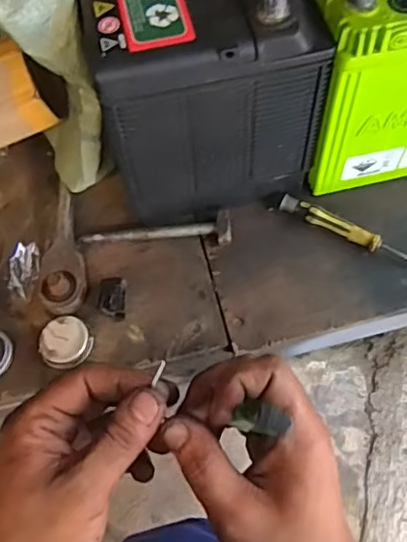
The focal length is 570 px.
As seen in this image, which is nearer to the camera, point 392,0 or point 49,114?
point 392,0

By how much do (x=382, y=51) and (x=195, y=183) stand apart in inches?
7.35

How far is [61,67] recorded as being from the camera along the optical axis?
42.4cm

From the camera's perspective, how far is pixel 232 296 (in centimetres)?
51.0

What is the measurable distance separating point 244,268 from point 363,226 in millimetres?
123

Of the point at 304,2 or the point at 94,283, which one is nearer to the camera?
the point at 304,2

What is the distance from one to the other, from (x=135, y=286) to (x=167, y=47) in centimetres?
22.3

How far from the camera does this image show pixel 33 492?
274 millimetres

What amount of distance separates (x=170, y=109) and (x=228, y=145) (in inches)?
2.75

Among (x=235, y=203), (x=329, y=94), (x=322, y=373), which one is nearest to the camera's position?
(x=329, y=94)

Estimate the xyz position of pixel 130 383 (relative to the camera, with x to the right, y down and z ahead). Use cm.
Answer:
(-3.8, 5.9, 30.6)

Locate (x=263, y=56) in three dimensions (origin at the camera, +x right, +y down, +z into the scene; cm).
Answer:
(4.1, -14.7, 37.8)

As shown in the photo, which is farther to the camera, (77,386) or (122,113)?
(122,113)

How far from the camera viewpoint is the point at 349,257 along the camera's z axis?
0.524 metres

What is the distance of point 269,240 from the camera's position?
1.738 ft

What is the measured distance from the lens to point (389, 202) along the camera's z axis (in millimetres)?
546

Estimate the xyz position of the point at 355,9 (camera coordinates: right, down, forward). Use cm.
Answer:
(10.6, -18.3, 38.1)

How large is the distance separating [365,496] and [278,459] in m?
1.201

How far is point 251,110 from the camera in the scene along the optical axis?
0.425m

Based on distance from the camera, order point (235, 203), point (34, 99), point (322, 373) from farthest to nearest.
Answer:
1. point (322, 373)
2. point (235, 203)
3. point (34, 99)

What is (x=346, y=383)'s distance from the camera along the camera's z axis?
147.0cm

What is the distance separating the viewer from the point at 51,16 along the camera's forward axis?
404 mm

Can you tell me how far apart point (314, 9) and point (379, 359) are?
121.7 centimetres
